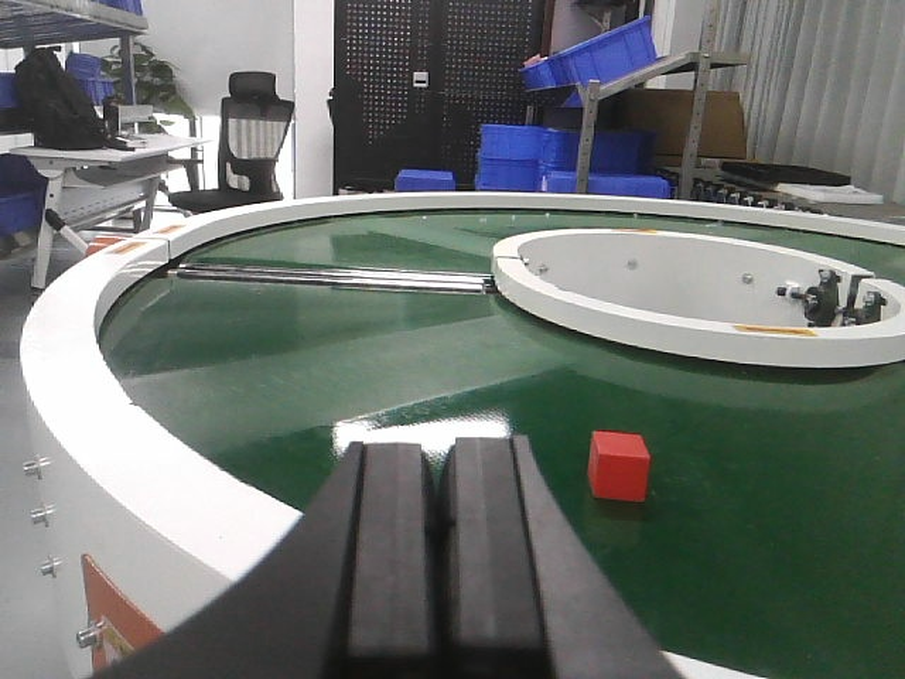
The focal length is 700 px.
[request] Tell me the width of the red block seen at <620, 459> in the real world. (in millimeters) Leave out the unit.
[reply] 40
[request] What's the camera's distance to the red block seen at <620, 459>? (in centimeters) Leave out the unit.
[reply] 48.4
